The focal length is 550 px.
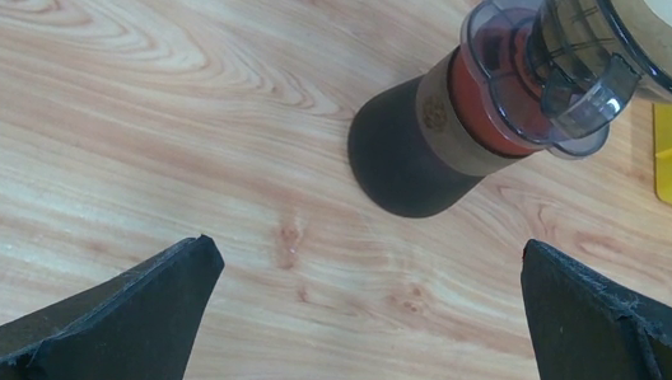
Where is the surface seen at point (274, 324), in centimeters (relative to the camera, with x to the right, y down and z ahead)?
(-3.5, 7.6, 31.5)

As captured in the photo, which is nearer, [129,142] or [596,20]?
[596,20]

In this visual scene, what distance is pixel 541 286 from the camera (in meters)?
0.130

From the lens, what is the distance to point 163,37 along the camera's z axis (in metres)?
0.334

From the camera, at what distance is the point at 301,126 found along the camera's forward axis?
13.98 inches

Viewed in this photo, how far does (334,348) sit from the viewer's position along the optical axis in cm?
32.6

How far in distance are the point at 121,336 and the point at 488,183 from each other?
0.341 meters

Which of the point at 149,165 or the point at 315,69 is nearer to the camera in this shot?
the point at 149,165

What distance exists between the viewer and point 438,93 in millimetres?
284

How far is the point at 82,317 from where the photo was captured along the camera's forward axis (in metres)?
0.093

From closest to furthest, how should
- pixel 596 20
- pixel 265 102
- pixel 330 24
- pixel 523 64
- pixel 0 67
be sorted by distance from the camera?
1. pixel 596 20
2. pixel 523 64
3. pixel 0 67
4. pixel 265 102
5. pixel 330 24

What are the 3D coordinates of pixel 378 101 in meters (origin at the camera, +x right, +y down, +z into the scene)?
(0.028, -0.057, 0.352)

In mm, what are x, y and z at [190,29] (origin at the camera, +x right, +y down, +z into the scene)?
(-89, -99, 342)

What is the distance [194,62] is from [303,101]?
71 millimetres

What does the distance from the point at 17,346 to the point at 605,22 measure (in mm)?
185

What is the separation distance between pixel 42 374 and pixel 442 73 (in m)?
0.243

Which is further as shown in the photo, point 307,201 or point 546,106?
point 307,201

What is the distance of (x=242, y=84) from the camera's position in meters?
0.346

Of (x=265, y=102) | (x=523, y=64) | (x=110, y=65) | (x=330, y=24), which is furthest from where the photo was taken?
(x=330, y=24)

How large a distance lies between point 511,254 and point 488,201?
42 mm

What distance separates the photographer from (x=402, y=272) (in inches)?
14.04

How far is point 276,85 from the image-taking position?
14.02 inches

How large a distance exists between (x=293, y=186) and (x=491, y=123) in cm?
13.5
